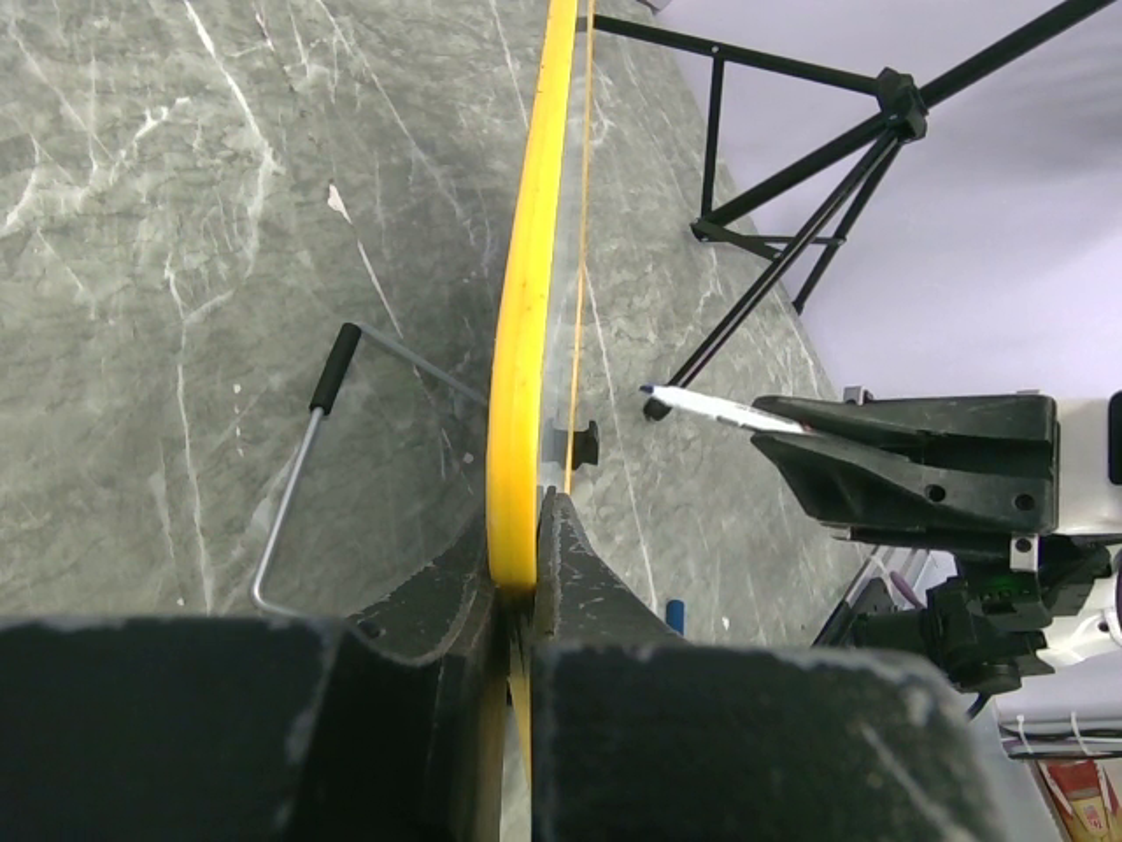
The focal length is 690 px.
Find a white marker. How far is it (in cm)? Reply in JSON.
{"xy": [723, 411], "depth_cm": 28.6}
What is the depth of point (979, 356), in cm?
77.3
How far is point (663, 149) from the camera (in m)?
0.727
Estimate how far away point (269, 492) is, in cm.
29.9
